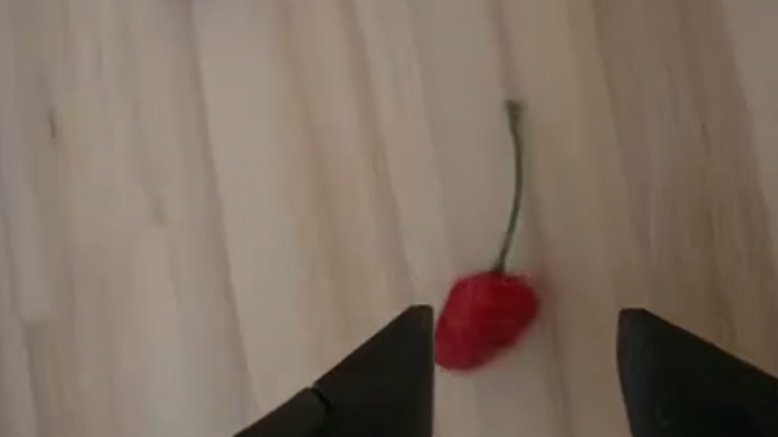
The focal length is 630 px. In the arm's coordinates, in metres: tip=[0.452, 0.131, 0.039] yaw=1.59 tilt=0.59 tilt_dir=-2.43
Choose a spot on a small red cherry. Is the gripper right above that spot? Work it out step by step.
Small red cherry: pixel (482, 320)
Where the gripper would land: (587, 326)
Gap right in the image: about -0.020 m
Gap up in the image: about 0.001 m
Image right, in the arm's axes = (cos(yaw), sin(yaw)) = (cos(1.59), sin(1.59)) = (-0.019, 1.000)
Image up, in the arm's axes = (-sin(yaw), cos(yaw)) = (-1.000, -0.019)
Move = gap right * image right + gap up * image up = -0.020 * (-0.019, 1.000) + 0.001 * (-1.000, -0.019) = (-0.001, -0.020) m
Goal = tip + move = (0.452, 0.131) + (-0.001, -0.020) = (0.451, 0.111) m
Distance to move = sqrt((-0.001)^2 + (-0.020)^2) = 0.02002 m
Lined up (within 0.02 m)? 0.02002 >= 0.02, so no
